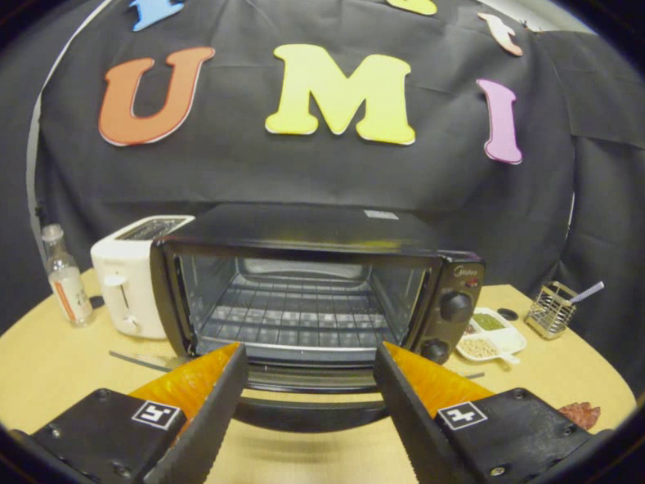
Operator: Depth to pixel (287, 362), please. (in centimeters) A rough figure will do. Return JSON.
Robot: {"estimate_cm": 28}
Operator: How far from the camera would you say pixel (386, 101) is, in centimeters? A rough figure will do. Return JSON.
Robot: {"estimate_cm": 53}
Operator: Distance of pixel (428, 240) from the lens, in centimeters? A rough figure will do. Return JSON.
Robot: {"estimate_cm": 28}
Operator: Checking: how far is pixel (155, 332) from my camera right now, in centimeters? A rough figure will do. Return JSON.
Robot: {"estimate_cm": 31}
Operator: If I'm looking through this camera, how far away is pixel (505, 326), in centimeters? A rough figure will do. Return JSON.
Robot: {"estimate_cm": 37}
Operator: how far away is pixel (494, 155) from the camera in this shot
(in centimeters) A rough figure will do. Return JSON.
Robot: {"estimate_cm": 58}
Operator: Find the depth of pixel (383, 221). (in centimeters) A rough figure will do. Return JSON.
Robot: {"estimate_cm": 35}
